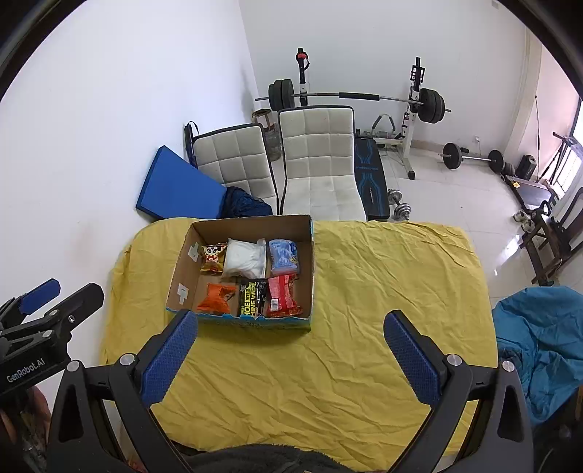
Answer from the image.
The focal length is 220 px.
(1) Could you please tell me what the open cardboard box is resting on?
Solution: The open cardboard box is on the yellow cloth.
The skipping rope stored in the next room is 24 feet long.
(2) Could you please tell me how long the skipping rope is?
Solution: 24 feet
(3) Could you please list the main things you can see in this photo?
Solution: I can see an open box of packets, a yellow cloth, white chairs, a blue panel, a barbell on a rack, dumbbells and black gripper parts.
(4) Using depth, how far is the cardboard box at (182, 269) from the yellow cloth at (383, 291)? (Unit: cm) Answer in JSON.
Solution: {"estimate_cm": 50.4}
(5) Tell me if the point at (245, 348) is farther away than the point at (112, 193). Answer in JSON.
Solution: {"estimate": false}
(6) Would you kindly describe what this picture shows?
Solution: The picture shows a wide-angle view of a covered table in a white room, with chairs behind it and exercise equipment in the background.
